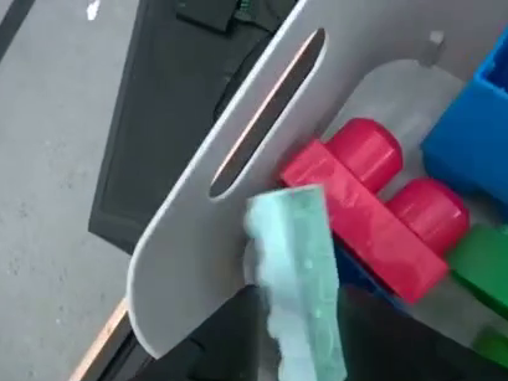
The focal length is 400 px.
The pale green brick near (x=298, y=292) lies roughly 2 mm from the fingertips.
